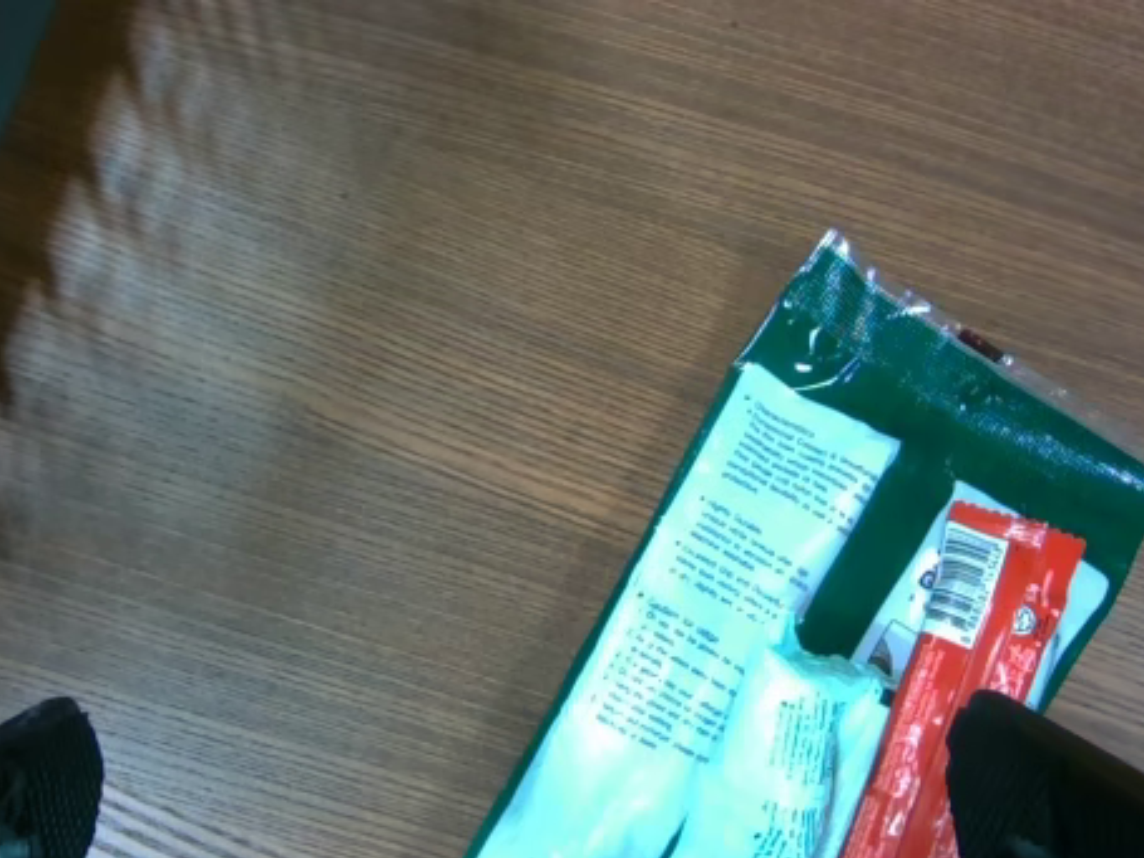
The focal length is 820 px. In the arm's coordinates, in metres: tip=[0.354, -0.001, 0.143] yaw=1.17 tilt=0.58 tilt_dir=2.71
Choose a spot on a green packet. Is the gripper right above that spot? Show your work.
Green packet: pixel (883, 418)
Going straight down, the gripper lands at: (514, 630)
Error right in the picture ≈ 0.111 m
Error up in the picture ≈ 0.064 m
Picture right, in the arm's axes = (cos(yaw), sin(yaw)) = (cos(1.17), sin(1.17)) = (0.390, 0.921)
Picture up, in the arm's axes = (-sin(yaw), cos(yaw)) = (-0.921, 0.390)
Move = error right * picture right + error up * picture up = 0.111 * (0.390, 0.921) + 0.064 * (-0.921, 0.390) = (-0.016, 0.127) m
Goal = tip + move = (0.354, -0.001) + (-0.016, 0.127) = (0.338, 0.126) m
Length of the move = sqrt((-0.016)^2 + 0.127^2) = 0.128 m
Lined up (within 0.02 m)? 0.128 >= 0.02, so no
